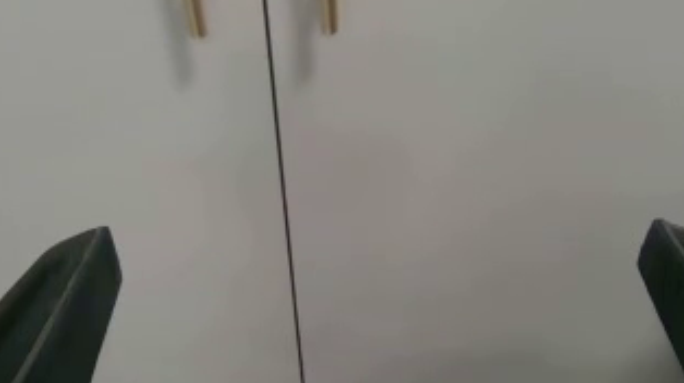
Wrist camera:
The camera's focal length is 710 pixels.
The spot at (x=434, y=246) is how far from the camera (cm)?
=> It's 56.2 centimeters away.
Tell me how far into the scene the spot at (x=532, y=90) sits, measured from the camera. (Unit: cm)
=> I'd estimate 48.6 centimeters.
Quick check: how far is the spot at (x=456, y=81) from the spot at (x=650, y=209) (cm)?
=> About 19.6 centimeters apart.
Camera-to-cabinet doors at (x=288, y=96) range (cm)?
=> About 48.2 centimeters from the camera.
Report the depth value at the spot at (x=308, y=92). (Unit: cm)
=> It's about 48.1 centimeters away.
